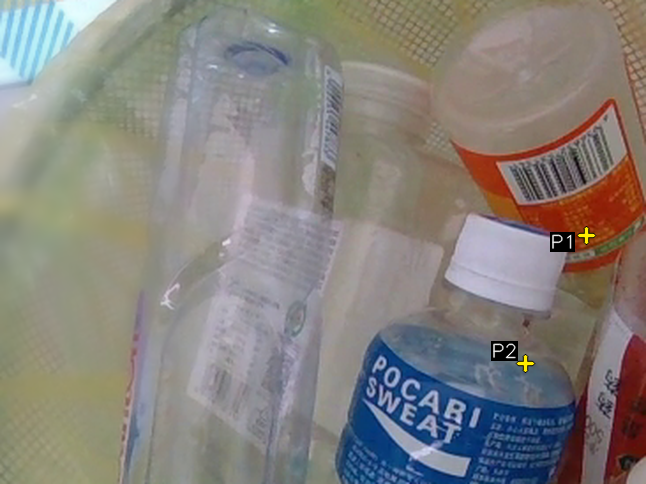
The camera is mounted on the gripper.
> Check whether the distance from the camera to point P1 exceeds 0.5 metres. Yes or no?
No.
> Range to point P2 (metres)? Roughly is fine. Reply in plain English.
From where the picture was taken, point P2 is about 0.19 metres away.
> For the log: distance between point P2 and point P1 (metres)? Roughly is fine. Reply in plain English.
The estimated distance from point P1 to point P2 is 0.07 metres.
